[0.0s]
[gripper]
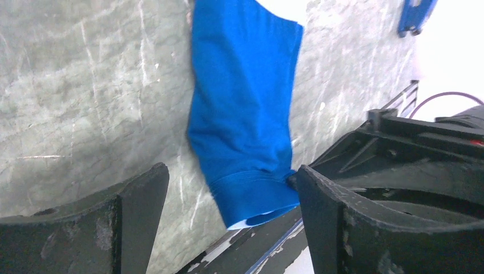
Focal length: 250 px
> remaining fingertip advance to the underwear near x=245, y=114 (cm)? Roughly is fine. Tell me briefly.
5 cm from the fingertips.
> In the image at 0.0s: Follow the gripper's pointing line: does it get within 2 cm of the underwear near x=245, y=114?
yes
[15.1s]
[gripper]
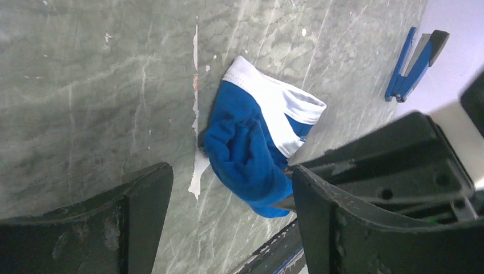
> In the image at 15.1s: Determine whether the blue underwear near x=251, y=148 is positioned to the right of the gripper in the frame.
yes
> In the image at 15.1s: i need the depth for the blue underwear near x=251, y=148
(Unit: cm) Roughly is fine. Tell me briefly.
About 16 cm from the camera.
